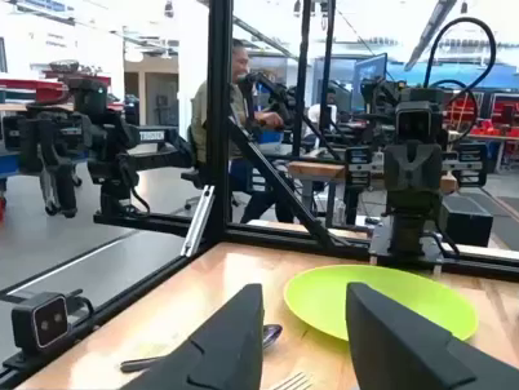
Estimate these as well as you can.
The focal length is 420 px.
Operator: how much further forward from the gripper tips to the fork
(in mm) Leave out the unit.
Robot: 215
